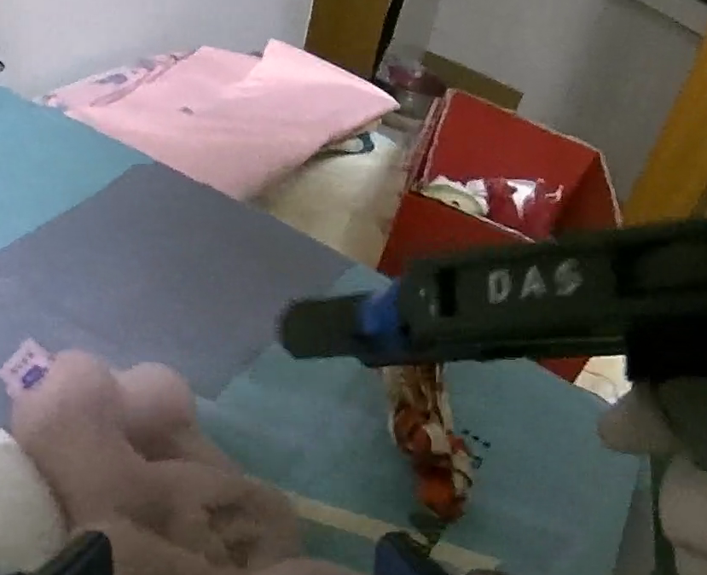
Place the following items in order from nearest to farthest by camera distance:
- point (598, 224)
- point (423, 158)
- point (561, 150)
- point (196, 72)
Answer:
point (423, 158) → point (598, 224) → point (561, 150) → point (196, 72)

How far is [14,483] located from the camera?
162mm

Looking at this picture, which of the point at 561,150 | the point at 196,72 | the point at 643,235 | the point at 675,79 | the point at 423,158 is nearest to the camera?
the point at 643,235

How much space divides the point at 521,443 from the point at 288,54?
0.616 meters

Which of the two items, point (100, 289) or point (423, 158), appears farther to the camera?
point (423, 158)

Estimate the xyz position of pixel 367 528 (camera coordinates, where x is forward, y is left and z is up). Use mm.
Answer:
(256, -8, -101)

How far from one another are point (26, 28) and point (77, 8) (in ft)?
0.299

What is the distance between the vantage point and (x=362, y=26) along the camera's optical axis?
152.8 cm

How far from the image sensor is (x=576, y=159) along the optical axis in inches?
27.17

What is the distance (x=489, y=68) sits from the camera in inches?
94.85

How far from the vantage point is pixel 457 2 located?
90.64 inches

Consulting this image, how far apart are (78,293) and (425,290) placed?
24.3cm

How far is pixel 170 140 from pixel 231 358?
336 mm

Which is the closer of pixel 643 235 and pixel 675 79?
pixel 643 235

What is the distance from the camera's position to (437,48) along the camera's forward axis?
2.450 m

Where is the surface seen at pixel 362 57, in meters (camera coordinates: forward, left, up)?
(1.602, -0.039, 0.607)

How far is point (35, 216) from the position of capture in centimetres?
36.2

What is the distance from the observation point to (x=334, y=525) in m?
0.252

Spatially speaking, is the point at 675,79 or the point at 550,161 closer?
the point at 550,161

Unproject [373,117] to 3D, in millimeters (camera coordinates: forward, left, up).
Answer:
(726, -28, 199)

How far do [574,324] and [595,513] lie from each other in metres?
0.222

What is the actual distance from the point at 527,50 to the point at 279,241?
2.223 meters

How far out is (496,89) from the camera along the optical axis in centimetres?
243.9
